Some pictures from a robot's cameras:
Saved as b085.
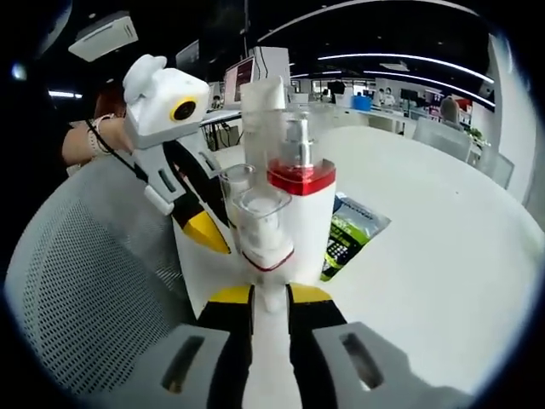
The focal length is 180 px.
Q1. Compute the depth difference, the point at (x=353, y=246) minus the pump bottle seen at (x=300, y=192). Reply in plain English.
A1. The front-to-back separation from the pump bottle seen at (x=300, y=192) back to the point at (x=353, y=246) is 10.6 cm.

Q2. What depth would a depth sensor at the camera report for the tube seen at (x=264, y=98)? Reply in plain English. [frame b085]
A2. From the lens, the tube seen at (x=264, y=98) is about 11.0 cm away.

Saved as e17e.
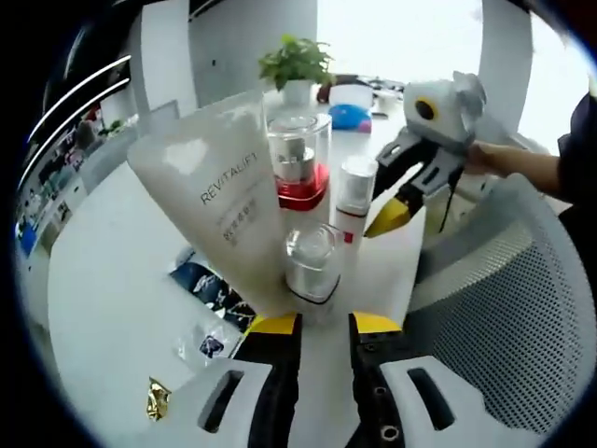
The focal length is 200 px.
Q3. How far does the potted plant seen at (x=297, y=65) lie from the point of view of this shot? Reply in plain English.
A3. The potted plant seen at (x=297, y=65) is at a depth of 60.5 cm.

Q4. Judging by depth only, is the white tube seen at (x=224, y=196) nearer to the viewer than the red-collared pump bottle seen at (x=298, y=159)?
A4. Yes.

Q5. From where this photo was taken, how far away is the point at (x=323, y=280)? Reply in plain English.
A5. From the viewpoint of this photo, the point at (x=323, y=280) is 9.8 cm away.

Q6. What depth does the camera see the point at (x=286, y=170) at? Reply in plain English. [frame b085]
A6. The picture puts the point at (x=286, y=170) at a depth of 10.2 cm.

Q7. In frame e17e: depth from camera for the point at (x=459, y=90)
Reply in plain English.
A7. The distance between the camera and the point at (x=459, y=90) comes out to 10.8 cm.

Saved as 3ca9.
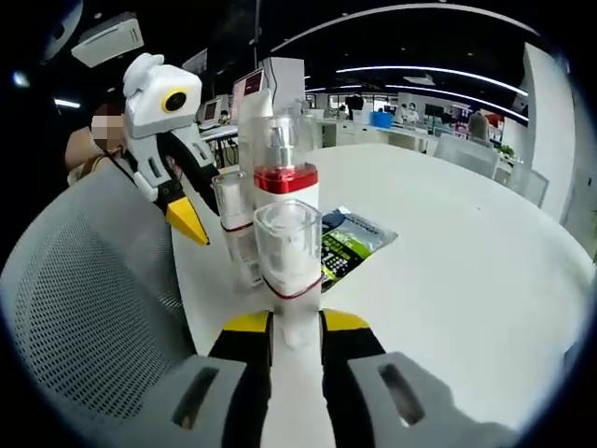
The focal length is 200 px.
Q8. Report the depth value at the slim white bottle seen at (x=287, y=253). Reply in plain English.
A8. The slim white bottle seen at (x=287, y=253) is at a depth of 8.9 cm.

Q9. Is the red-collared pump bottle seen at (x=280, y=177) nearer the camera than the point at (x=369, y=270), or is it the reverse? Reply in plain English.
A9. Of the point at (x=369, y=270) and the red-collared pump bottle seen at (x=280, y=177), the one nearer the lens is the red-collared pump bottle seen at (x=280, y=177).

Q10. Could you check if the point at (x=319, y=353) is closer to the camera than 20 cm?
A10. Yes.

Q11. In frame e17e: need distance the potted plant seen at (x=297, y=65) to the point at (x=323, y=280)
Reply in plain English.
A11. The estimated distance from the point at (x=323, y=280) to the potted plant seen at (x=297, y=65) is 87.1 cm.

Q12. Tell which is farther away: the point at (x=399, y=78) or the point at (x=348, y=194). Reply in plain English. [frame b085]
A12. Comparing how far the point at (x=399, y=78) and the point at (x=348, y=194) are from the camera, the farther is the point at (x=399, y=78).

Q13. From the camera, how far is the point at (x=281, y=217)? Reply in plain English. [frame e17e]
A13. The point at (x=281, y=217) lies at roughly 10.2 cm from the camera.

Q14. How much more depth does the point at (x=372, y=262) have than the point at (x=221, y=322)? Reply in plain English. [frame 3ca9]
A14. The point at (x=372, y=262) sits deeper in the scene than the point at (x=221, y=322), by 6.3 cm.

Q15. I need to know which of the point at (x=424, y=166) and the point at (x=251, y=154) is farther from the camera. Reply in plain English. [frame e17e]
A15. Of the point at (x=424, y=166) and the point at (x=251, y=154), the more remote from the camera is the point at (x=424, y=166).

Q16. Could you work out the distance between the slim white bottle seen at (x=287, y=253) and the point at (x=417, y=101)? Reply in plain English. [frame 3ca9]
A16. A straight line from the slim white bottle seen at (x=287, y=253) to the point at (x=417, y=101) would be 611.2 cm long.

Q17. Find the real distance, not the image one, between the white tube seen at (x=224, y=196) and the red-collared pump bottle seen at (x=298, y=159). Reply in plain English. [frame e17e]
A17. Taking depth into account, the white tube seen at (x=224, y=196) and the red-collared pump bottle seen at (x=298, y=159) are 4.9 cm apart.

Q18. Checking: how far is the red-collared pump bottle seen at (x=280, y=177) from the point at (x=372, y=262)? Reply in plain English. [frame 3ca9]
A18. From the red-collared pump bottle seen at (x=280, y=177) to the point at (x=372, y=262) it is 16.7 cm.

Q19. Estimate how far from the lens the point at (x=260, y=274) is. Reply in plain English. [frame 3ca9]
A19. The camera sees the point at (x=260, y=274) at a depth of 19.3 cm.

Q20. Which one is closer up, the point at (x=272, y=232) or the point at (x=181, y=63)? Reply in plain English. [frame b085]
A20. Between the point at (x=272, y=232) and the point at (x=181, y=63), the one that comes first in depth is the point at (x=272, y=232).

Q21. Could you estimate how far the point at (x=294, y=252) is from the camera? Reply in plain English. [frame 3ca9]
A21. The point at (x=294, y=252) appears at a camera distance of 8.9 cm.

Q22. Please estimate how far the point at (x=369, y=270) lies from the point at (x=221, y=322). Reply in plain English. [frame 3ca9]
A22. The point at (x=369, y=270) and the point at (x=221, y=322) sit about 17.1 cm from each other.

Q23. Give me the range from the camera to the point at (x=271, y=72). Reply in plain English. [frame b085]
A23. From where the picture was taken, the point at (x=271, y=72) is about 346.2 cm away.

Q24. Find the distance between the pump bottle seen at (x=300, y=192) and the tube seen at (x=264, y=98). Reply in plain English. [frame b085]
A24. The 3D distance between the pump bottle seen at (x=300, y=192) and the tube seen at (x=264, y=98) comes to 7.2 cm.

